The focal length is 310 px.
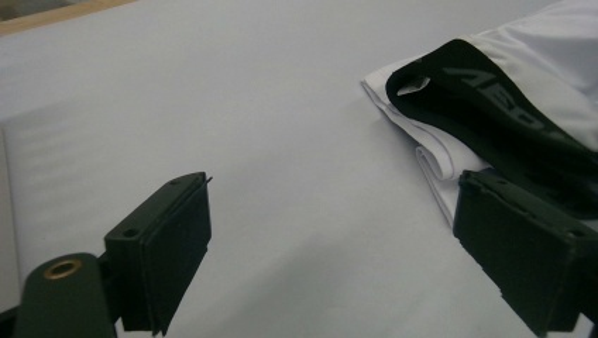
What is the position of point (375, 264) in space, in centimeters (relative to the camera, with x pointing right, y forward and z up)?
(3.5, 14.0, -4.4)

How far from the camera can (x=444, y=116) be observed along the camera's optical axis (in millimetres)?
160

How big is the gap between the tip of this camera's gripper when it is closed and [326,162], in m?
0.066

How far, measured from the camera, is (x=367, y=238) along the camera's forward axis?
148mm

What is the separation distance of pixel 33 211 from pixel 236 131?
116mm

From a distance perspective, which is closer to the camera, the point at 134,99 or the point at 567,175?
the point at 567,175

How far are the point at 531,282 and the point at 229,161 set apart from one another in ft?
0.489

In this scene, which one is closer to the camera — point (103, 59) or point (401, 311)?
point (401, 311)

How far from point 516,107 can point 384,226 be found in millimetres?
85

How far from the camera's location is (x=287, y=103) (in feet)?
0.697

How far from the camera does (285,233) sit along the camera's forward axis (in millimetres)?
151

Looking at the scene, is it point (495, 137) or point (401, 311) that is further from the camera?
point (495, 137)

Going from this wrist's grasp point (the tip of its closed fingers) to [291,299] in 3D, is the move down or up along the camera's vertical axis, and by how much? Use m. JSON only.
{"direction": "down", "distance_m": 0.049}

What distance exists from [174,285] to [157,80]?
200 millimetres

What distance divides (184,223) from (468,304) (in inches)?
4.78

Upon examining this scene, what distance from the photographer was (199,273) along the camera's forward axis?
5.46 inches

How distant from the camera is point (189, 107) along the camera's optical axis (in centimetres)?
21.1

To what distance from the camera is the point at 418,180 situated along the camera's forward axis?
6.65 inches

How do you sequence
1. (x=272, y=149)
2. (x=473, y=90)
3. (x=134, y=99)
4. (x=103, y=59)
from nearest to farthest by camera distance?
1. (x=473, y=90)
2. (x=272, y=149)
3. (x=134, y=99)
4. (x=103, y=59)

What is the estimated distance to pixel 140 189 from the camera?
168 millimetres

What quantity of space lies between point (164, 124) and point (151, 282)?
0.158 m

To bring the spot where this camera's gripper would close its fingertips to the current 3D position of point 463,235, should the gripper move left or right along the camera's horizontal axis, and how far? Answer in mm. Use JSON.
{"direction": "right", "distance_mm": 40}

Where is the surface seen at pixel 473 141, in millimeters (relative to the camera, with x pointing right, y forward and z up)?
(87, 152, 14)

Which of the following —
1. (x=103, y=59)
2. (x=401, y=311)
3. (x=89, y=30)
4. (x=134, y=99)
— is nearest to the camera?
(x=401, y=311)

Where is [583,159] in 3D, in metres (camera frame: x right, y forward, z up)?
(0.124, 0.133, 0.004)

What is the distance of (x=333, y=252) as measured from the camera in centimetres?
14.4

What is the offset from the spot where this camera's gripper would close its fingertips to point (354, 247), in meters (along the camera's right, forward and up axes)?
(0.017, 0.032, -0.030)
